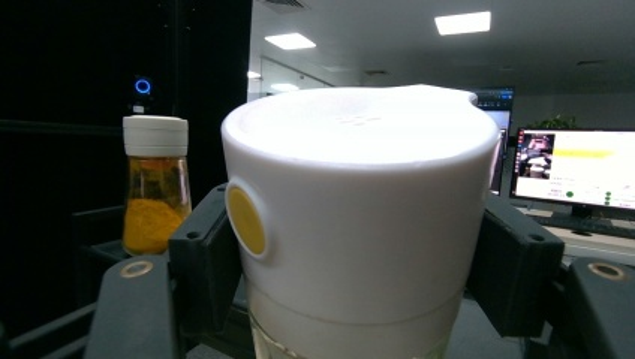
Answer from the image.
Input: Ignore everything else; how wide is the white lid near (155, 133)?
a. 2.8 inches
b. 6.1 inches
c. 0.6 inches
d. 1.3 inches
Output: d
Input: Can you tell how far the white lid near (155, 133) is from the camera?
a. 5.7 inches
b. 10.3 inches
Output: b
